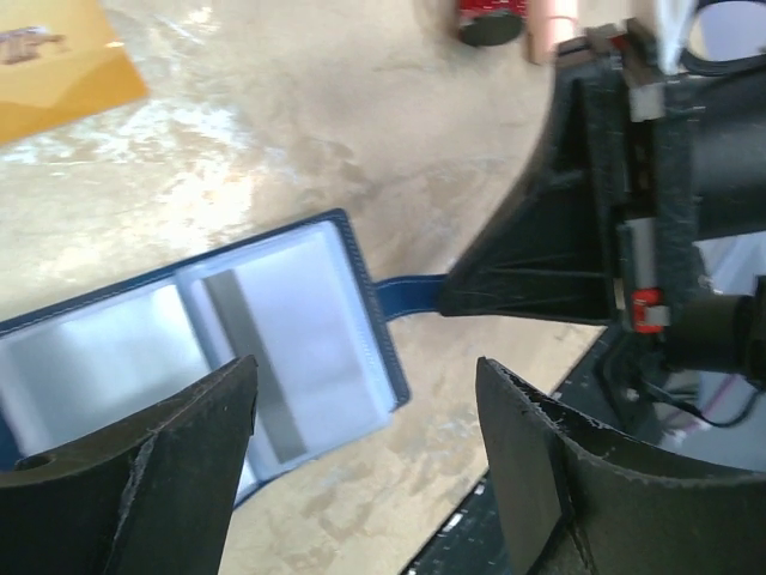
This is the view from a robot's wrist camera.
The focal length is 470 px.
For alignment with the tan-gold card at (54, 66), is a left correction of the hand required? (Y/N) Y
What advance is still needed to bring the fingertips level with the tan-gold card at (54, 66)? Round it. Estimated 9 cm.
